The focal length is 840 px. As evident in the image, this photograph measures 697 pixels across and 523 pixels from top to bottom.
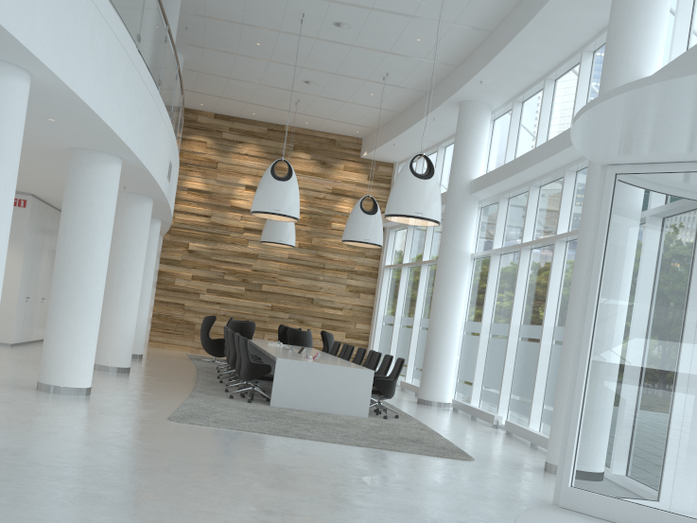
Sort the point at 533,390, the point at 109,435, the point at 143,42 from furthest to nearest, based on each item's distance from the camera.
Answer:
the point at 533,390 > the point at 143,42 > the point at 109,435

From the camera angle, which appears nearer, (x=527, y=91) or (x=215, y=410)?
(x=215, y=410)

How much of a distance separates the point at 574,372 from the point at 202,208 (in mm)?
17242

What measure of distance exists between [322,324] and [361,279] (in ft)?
5.68

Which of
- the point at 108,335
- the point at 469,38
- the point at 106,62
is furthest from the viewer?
the point at 469,38

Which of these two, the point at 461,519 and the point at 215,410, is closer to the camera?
the point at 461,519

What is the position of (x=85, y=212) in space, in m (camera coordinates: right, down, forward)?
(-3.30, -0.61, 10.57)

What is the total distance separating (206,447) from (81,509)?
9.57ft

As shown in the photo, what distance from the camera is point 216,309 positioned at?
23.4m

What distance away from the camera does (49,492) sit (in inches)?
213

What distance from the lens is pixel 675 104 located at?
18.8ft

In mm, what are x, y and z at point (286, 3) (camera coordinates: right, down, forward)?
(-1077, -4416, 14835)

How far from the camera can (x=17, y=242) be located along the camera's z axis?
16.8m

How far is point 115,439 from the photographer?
7.75m

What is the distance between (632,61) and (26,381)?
8.65 m

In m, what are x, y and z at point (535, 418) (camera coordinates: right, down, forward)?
(2.90, 2.43, 12.86)

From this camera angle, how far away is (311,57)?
1758 centimetres

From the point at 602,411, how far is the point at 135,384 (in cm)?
783

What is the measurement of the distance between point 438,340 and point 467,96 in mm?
4846

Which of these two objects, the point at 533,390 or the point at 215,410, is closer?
the point at 215,410

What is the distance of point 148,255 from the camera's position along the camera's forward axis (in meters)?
18.2

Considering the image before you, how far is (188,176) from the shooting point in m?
23.5

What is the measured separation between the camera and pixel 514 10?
44.9ft
